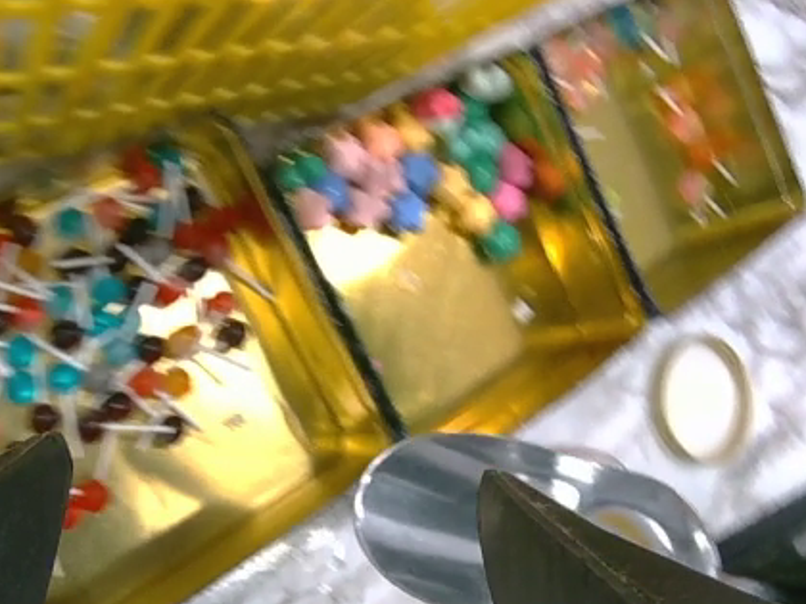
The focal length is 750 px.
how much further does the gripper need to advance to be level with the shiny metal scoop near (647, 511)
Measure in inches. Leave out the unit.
1.8
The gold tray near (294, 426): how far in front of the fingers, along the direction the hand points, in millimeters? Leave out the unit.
146
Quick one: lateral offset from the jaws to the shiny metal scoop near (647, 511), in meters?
right 0.121
